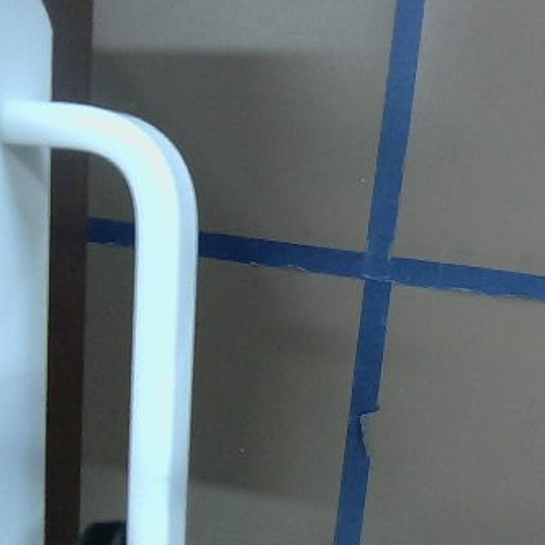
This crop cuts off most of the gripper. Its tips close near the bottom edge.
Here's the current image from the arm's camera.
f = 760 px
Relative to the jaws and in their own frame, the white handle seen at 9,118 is 2.5 inches to the left, 3.3 inches up and 0.7 inches back.
